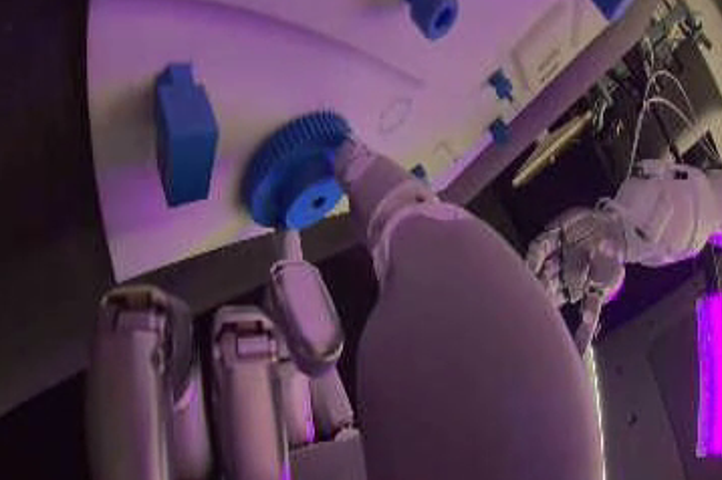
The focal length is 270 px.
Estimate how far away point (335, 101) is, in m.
0.11
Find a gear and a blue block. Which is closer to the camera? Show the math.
Gear: at (297, 172), depth: about 11.3 cm
Blue block: at (188, 132), depth: about 5.2 cm
Depths: 5.2 < 11.3
Answer: blue block
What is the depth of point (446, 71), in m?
0.13
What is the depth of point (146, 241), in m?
0.10
